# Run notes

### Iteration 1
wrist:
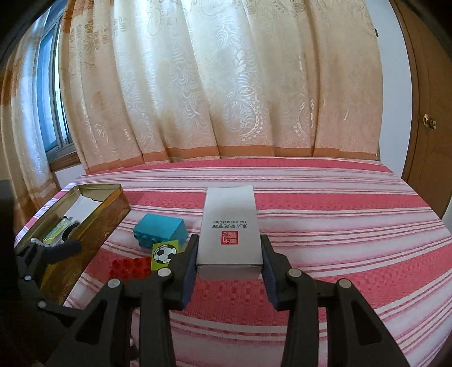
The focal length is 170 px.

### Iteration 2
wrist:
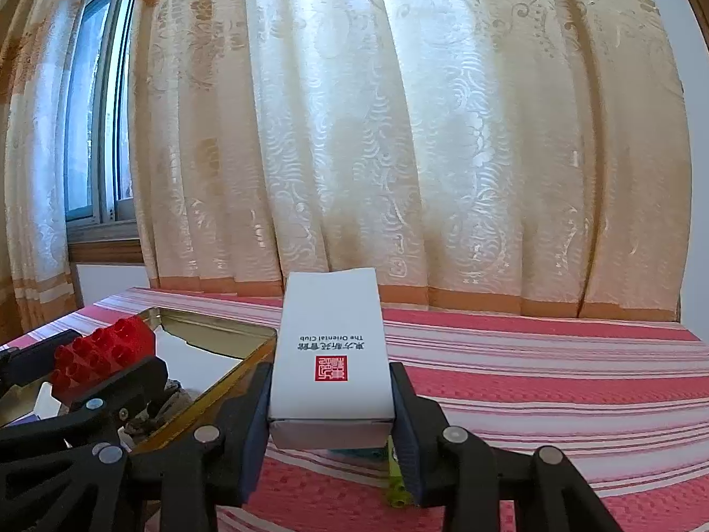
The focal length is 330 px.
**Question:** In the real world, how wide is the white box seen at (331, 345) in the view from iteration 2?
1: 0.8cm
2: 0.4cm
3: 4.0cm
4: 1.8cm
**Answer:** 3

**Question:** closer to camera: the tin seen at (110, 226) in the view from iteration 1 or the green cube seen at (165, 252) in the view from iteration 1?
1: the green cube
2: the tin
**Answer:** 1

